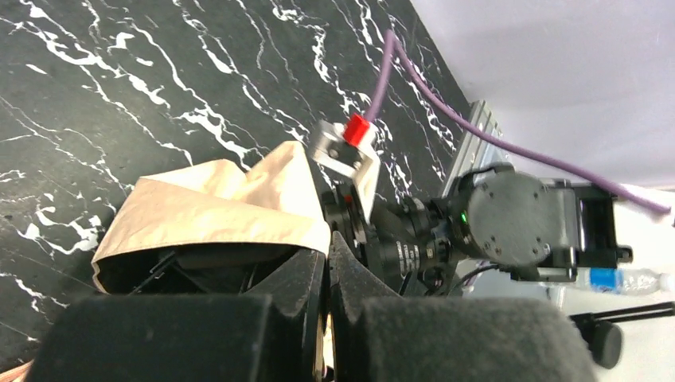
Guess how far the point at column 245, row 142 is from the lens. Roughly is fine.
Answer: I'd say 32 cm.
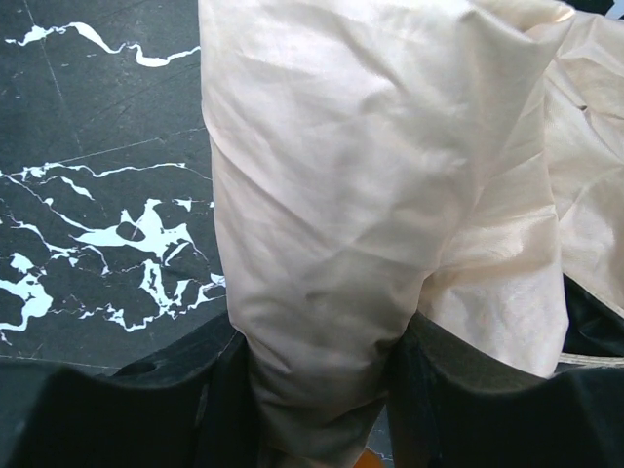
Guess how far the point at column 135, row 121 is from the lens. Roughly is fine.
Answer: I'd say 14 cm.
